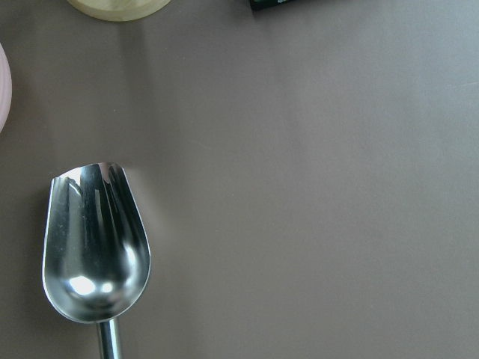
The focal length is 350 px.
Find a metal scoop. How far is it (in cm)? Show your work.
Position in the image: (95, 273)
Edges: (96, 164), (96, 322)
Apparent span = 322 - 164 = 158 px
Actual span ≈ 14.8 cm
Distance = focal length · actual span / apparent span = 350 · 14.8 / 158 = 32.8 cm
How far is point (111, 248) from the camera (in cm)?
33.0
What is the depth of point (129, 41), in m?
0.36
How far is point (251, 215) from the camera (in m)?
0.36
